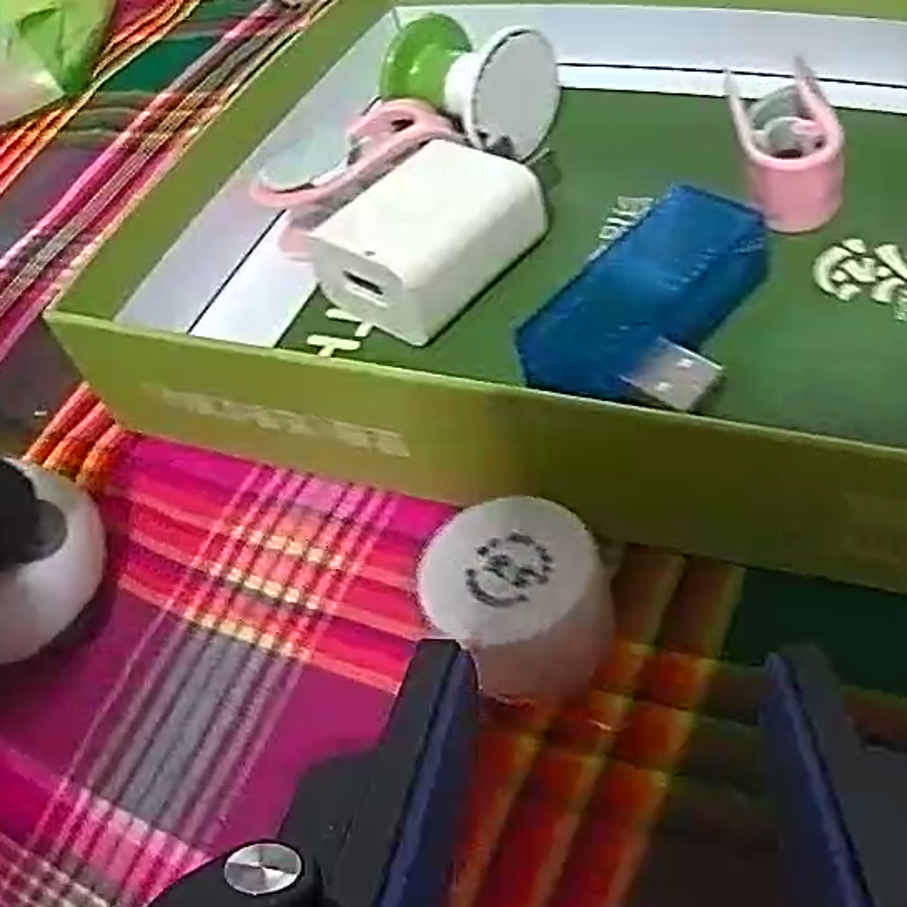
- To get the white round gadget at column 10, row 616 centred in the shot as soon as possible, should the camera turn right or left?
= left
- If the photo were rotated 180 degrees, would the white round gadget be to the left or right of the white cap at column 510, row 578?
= right
